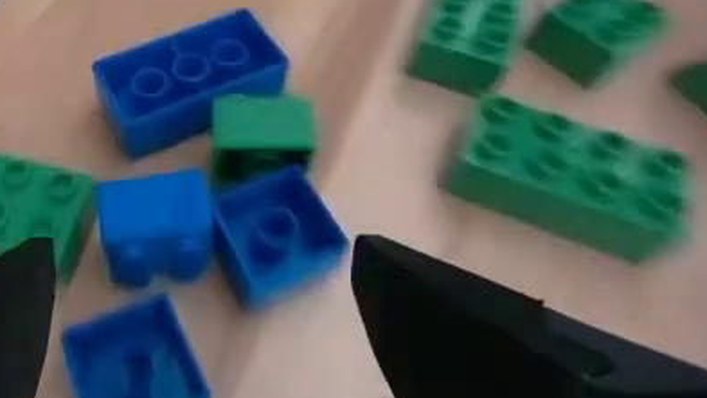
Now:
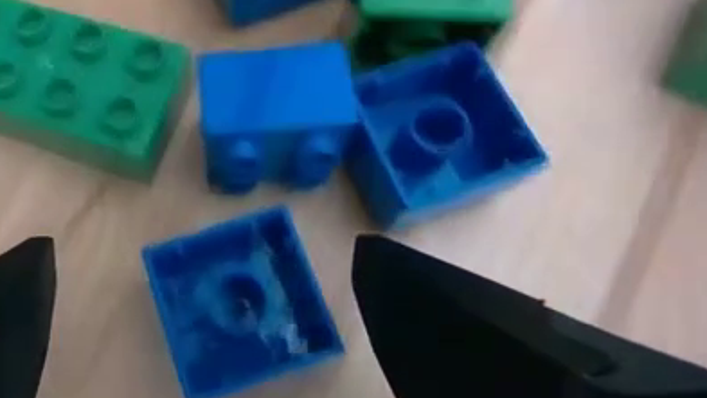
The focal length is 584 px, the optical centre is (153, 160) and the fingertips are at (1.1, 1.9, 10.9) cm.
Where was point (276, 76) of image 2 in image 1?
[157, 196]
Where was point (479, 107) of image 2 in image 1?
[303, 211]
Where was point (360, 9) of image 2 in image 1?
[215, 144]
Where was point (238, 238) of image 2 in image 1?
[132, 320]
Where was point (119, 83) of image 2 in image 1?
[39, 207]
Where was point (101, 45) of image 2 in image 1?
[25, 178]
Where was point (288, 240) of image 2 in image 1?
[170, 320]
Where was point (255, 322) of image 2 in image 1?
[146, 388]
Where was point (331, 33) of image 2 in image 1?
[205, 161]
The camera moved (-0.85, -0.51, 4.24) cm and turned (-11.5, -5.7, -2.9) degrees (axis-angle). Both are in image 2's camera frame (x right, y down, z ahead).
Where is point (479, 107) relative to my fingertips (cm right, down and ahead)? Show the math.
Match in image 1: (303, 211)
Lens distortion: small
Corrected for the turn = (303, 211) rotated by (11.5, 5.7, 2.9) degrees = (367, 102)
Parallax in x = 367 − 479 = -112 px
Pixels from centre = 367 − 153 = 214 px
Depth = (focal length × move right − pixels from centre × move ahead) / parallax = (584 × (-0.85) − 214 × 4.24) / (-112) = (-496.4 − 907.36) / (-112) = -1403.76 / (-112) = 12.5 cm
Right of the camera = (x − centre x) × depth / focal length = (479 − 153) × 12.5 / 584 = 7.0 cm
Down from the camera = (y − centre y) × depth / focal length = (107 − 160) × 12.5 / 584 = -1.1 cm
From the fingertips = (right, down, depth) − fingertips = (7.0, -1.1, 12.5) − (1.1, 1.9, 10.9) = (5.9, -3.0, 1.6) cm
Between the fingers? no
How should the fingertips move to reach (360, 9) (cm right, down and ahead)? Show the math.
Match in image 1: (215, 144)
Lens distortion: small
Corrected for the turn = (215, 144) rotated by (11.5, 5.7, 2.9) degrees = (281, 28)
Parallax in x = 281 − 360 = -79 px
Pixels from centre = 281 − 153 = 128 px
Depth = (focal length × move right − pixels from centre × move ahead) / parallax = (584 × (-0.85) − 128 × 4.24) / (-79) = (-496.4 − 542.72) / (-79) = -1039.12 / (-79) = 13.2 cm
Right of the camera = (x − centre x) × depth / focal length = (360 − 153) × 13.2 / 584 = 4.7 cm
Down from the camera = (y − centre y) × depth / focal length = (9 − 160) × 13.2 / 584 = -3.4 cm
From the fingertips = (right, down, depth) − fingertips = (4.7, -3.4, 13.2) − (1.1, 1.9, 10.9) = (3.6, -5.3, 2.3) cm
Between the fingers? no
